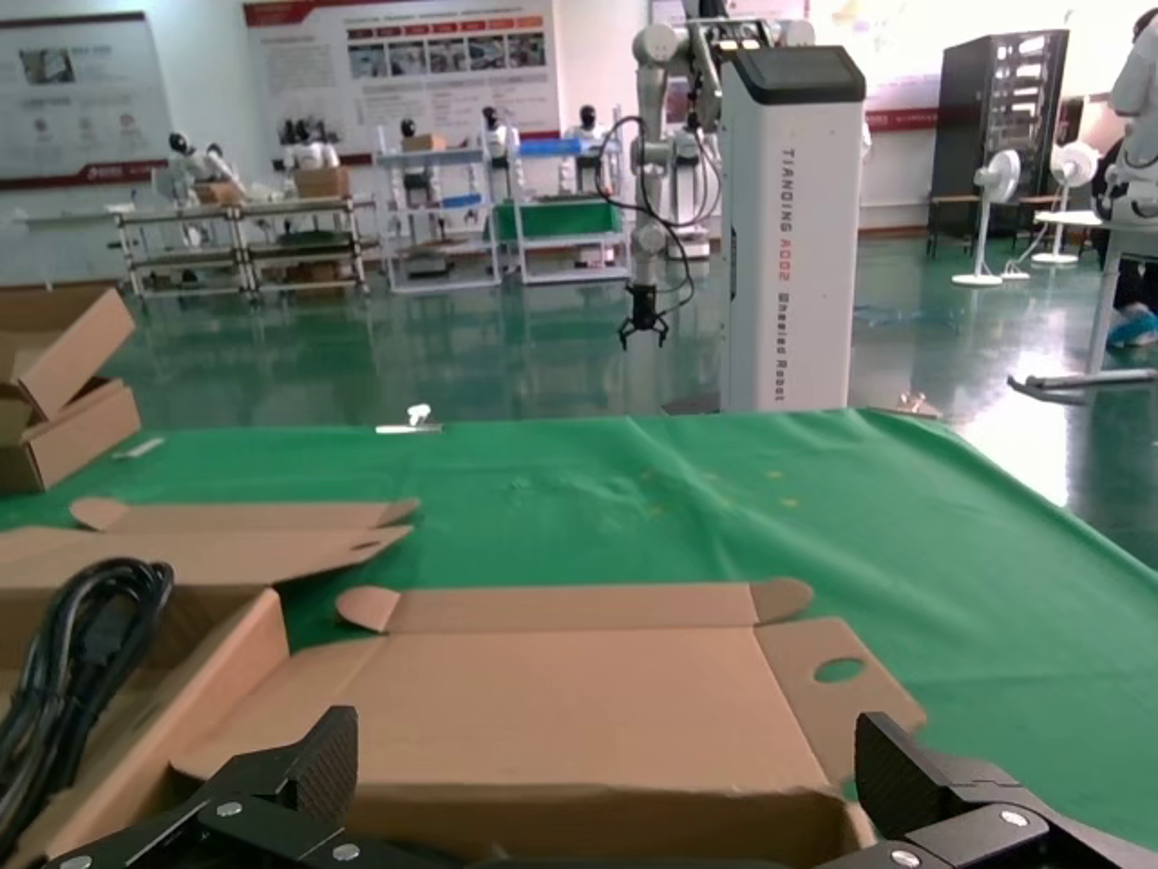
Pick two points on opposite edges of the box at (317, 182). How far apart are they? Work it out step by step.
Real span ≈ 43.9 cm
Opposite edges: (296, 184), (348, 181)
Span in pixels = √((348 - 296)² + (184 - 181)²) = 52 px
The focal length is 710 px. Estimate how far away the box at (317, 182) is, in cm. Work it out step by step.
Distance from the camera = focal length × real span / span in pixels = 710 × 43.9 / 52 = 599.4 cm
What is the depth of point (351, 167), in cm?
644.3
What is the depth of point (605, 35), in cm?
618.4
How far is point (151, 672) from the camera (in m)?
0.415
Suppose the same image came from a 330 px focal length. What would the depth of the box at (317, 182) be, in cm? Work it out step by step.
Distance from the camera = focal length × real span / span in pixels = 330 × 43.9 / 52 = 278.6 cm
